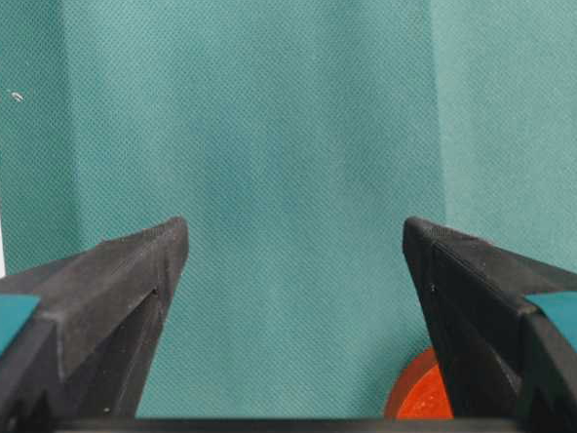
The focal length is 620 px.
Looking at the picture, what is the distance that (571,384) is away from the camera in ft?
0.282

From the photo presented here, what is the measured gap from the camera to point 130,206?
219 millimetres

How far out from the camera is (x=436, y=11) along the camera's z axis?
0.722 ft

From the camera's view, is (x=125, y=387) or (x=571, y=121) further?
(x=571, y=121)

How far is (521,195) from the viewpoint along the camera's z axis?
8.77 inches

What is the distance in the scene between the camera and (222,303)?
0.221m

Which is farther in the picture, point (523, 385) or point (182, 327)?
point (182, 327)

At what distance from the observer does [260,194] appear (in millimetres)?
221

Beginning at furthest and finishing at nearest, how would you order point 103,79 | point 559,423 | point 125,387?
point 103,79
point 125,387
point 559,423

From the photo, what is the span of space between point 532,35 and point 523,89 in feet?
0.063

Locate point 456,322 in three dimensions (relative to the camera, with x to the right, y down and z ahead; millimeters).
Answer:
(37, 23, 137)

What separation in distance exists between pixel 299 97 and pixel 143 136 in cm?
5.7

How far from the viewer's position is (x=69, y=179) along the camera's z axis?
0.219m

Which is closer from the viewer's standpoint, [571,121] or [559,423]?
[559,423]

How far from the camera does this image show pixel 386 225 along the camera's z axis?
222 millimetres

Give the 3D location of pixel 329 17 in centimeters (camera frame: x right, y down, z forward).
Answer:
(1.5, -7.1, 21.9)

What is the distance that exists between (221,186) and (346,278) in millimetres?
55

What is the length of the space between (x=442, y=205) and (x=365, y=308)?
0.046 m

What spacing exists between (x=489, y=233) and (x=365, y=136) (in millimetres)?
56

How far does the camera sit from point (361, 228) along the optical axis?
0.728 ft

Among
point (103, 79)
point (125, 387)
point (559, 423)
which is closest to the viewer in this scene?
point (559, 423)

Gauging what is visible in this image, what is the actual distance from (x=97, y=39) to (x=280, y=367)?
0.133 metres

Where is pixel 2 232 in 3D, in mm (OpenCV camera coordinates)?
(-102, 6, 219)
